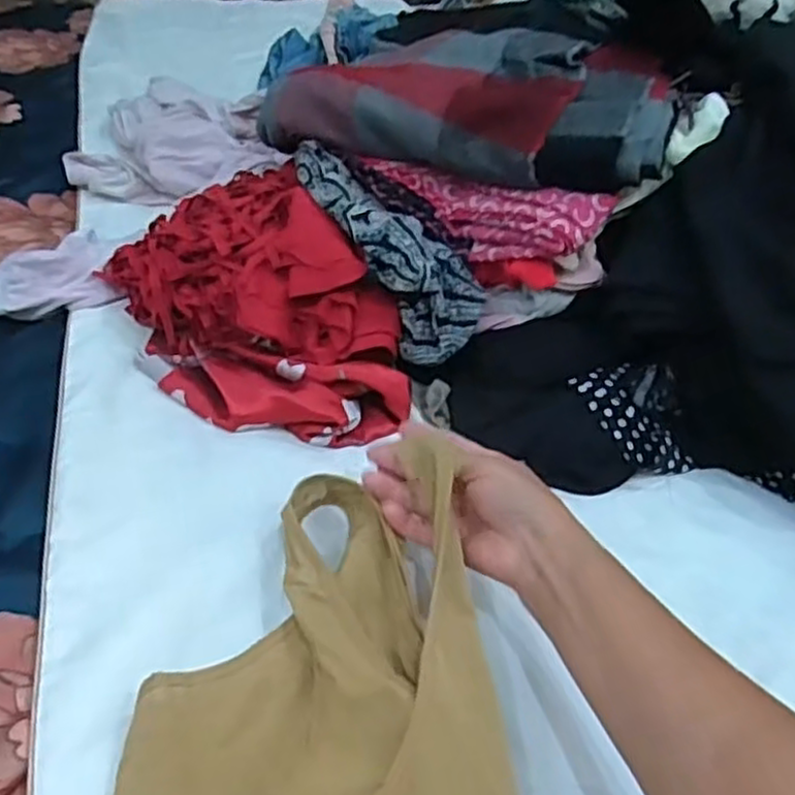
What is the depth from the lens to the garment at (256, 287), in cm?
64.6
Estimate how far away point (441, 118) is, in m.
0.64
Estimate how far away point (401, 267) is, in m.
0.64
